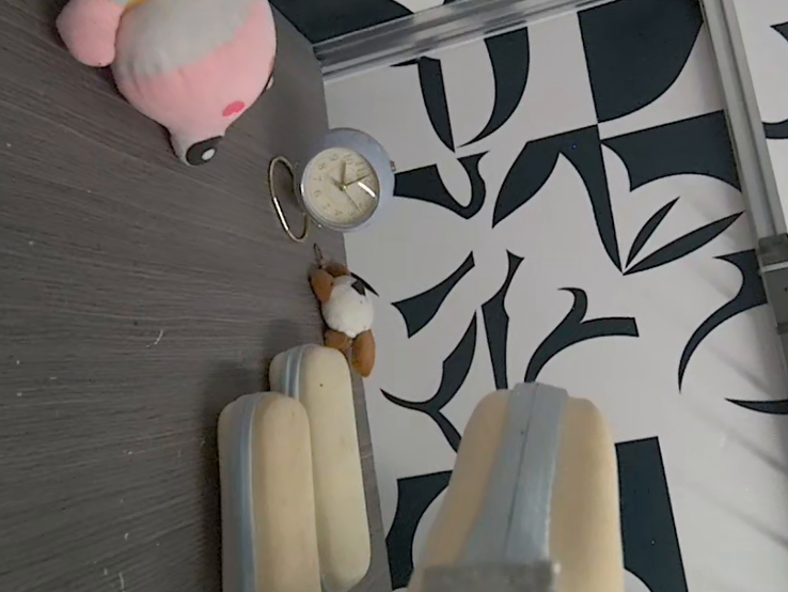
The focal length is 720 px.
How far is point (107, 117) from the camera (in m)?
0.441
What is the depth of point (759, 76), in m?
0.770
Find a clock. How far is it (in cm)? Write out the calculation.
Pixel: (343, 180)
Opposite edges: (314, 148), (354, 228)
Apparent size = √((354 − 314)² + (228 − 148)²) = 89 px
Physical size ≈ 7.6 cm
Depth = focal length × physical size / apparent size = 720 × 7.6 / 89 = 61.5 cm
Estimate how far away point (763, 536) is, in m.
0.721
